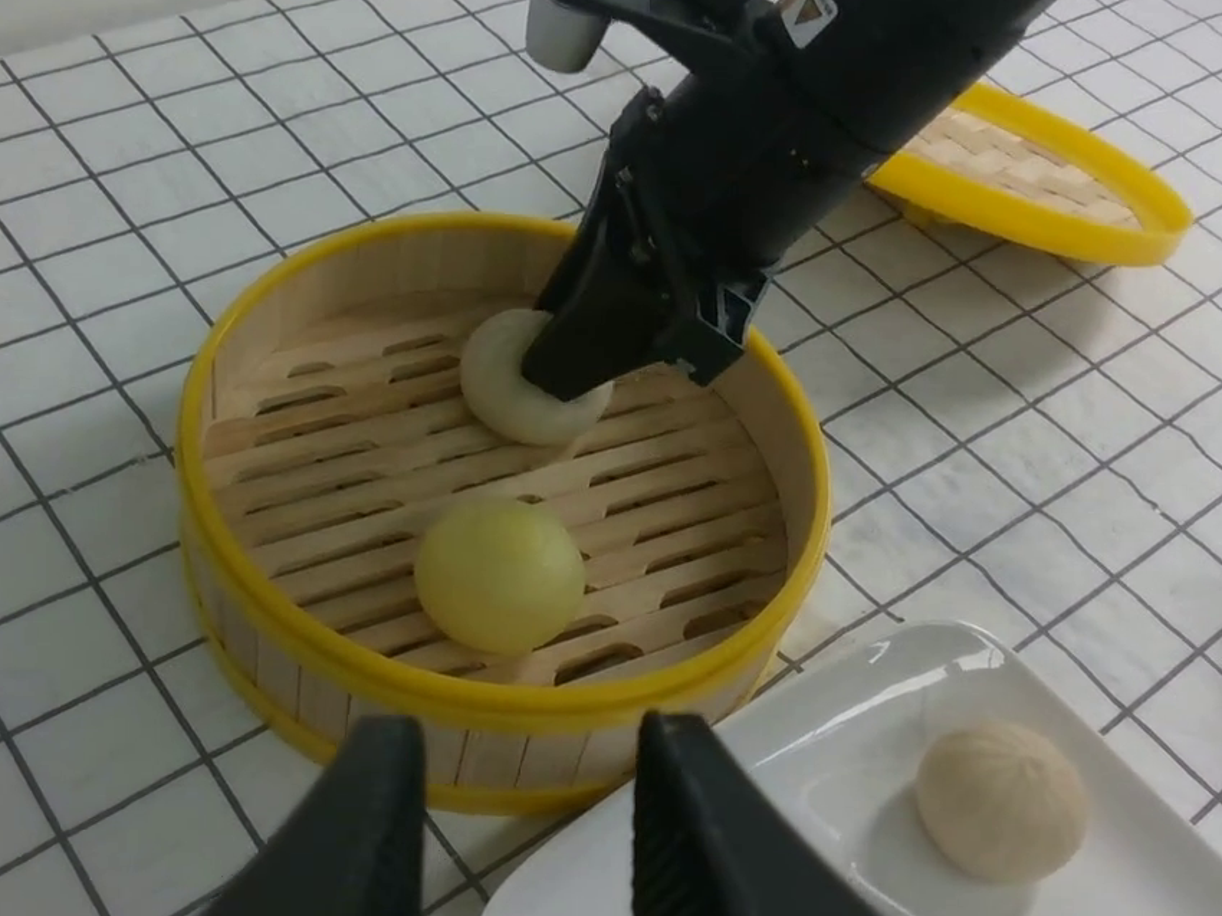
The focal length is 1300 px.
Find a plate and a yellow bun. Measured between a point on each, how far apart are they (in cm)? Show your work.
Plate: at (1147, 905), depth ≈ 42.7 cm
Yellow bun: at (496, 555), depth ≈ 41.5 cm
Gap across the image ≈ 24.2 cm
Depth gap = 42.7 − 41.5 = 1.2 cm
Straight-line distance = √(gap across the image² + depth gap²) = √(24.2² + 1.2²) = 24.2 cm
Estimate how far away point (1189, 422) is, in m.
0.589
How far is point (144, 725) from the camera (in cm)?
43.0
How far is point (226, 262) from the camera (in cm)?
57.6
